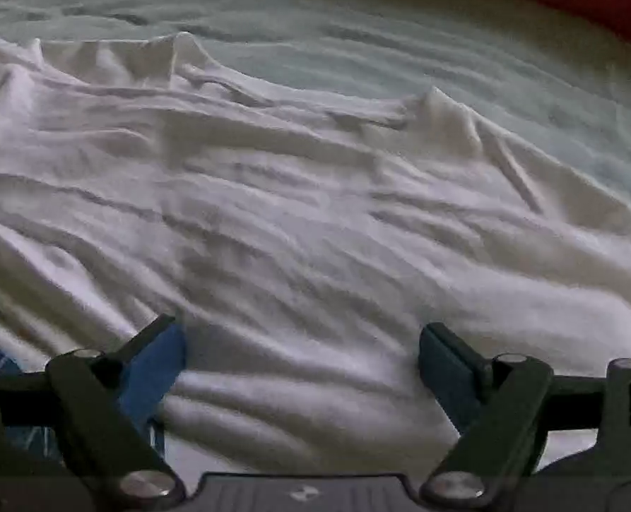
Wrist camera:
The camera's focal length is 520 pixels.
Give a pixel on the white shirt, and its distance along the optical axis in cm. column 252, row 206, 18.6 centimeters
